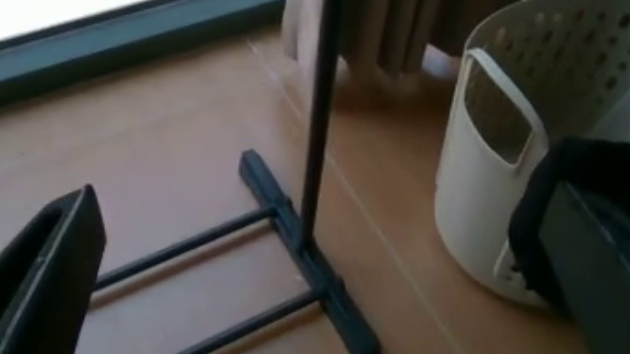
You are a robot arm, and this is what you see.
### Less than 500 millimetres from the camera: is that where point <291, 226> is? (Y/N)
N

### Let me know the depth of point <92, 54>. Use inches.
40.7 inches

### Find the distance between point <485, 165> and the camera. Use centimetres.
72.5 centimetres

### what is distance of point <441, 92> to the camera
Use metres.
1.134 metres

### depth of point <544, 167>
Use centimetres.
63.5 centimetres

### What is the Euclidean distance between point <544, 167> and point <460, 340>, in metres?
0.330 metres

